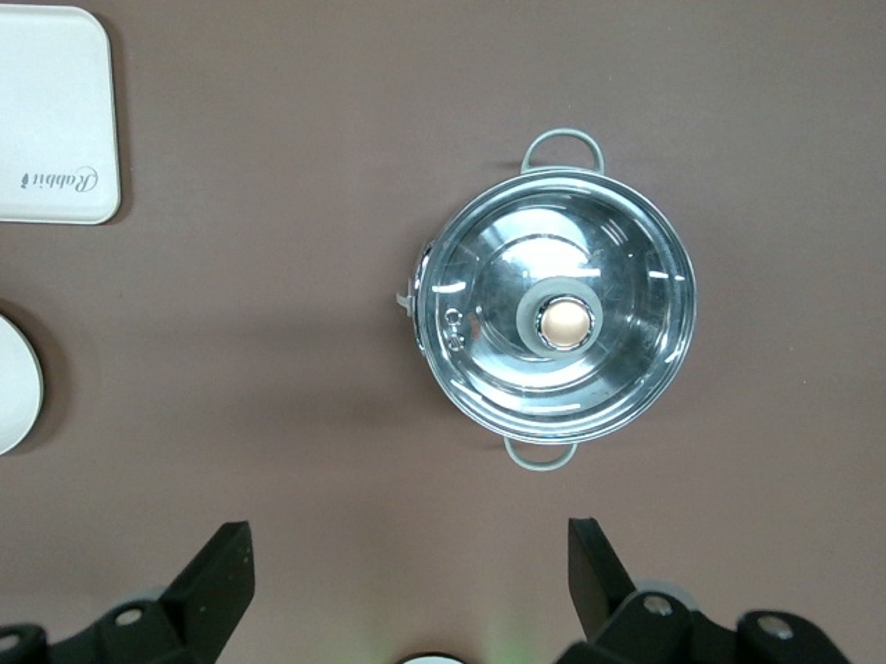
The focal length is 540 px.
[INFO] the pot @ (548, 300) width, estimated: 24.0 centimeters
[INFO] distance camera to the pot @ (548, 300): 41.9 centimeters
